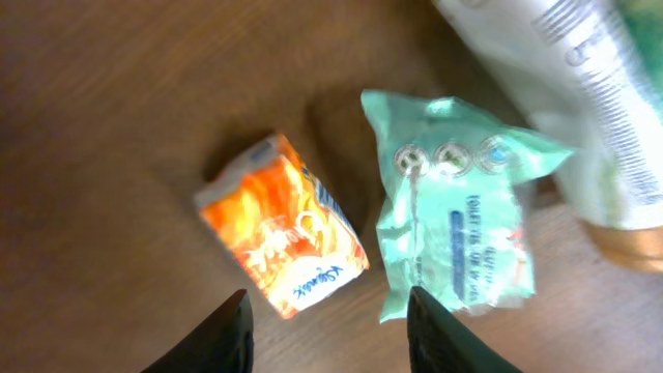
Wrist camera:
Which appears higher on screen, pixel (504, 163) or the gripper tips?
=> pixel (504, 163)
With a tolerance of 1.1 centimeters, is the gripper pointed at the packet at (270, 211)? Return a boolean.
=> false
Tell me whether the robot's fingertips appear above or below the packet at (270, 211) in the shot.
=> below
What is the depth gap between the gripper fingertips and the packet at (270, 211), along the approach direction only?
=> 5.2 centimeters
